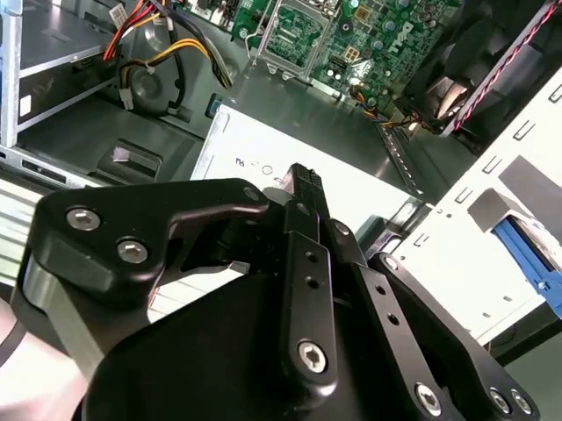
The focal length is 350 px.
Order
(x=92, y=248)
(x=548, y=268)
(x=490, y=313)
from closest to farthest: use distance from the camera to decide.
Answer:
(x=92, y=248) < (x=548, y=268) < (x=490, y=313)

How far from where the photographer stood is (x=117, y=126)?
0.32 metres

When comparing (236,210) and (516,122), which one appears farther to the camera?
(516,122)

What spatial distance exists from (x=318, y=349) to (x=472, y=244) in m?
0.44

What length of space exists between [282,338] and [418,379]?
0.095 ft

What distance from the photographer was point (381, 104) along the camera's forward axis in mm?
326

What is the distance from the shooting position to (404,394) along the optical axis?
0.06m

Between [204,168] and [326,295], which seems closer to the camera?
[326,295]

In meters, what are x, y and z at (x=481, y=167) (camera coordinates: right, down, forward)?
(0.110, -0.022, 0.189)

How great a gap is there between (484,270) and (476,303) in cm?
6.3

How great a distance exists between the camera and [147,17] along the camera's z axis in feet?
0.86

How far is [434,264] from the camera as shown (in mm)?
454

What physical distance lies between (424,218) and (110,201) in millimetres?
182

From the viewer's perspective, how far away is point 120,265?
0.222 ft

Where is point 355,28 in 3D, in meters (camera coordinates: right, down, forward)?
(0.063, -0.152, 0.290)

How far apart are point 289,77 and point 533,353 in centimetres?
212.2

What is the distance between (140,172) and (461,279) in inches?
16.93

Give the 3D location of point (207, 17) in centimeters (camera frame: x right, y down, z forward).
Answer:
(-6.1, -16.3, 29.2)

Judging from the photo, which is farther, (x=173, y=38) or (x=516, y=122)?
(x=173, y=38)

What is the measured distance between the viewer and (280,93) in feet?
0.85

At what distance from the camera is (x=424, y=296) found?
0.11 meters

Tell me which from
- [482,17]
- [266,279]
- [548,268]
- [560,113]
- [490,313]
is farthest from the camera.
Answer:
[490,313]

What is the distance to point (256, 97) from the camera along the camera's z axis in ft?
0.75
